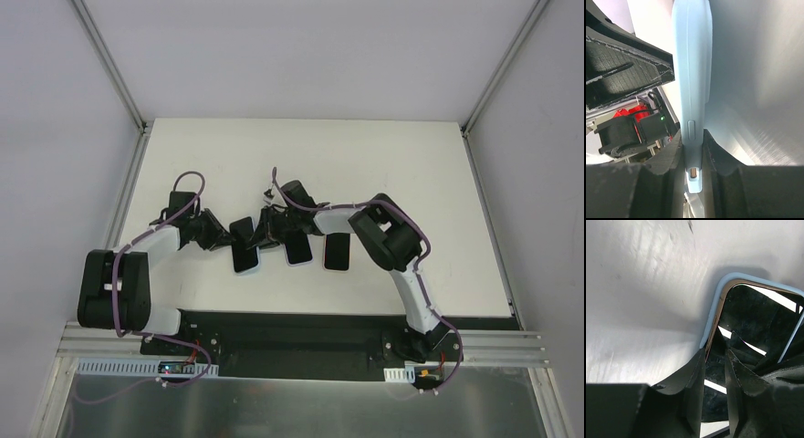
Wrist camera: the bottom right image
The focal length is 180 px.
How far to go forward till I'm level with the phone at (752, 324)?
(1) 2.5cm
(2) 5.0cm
(1)
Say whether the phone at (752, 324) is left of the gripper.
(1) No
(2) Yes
(1)
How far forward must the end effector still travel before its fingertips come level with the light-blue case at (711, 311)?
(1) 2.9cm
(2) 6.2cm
(1)
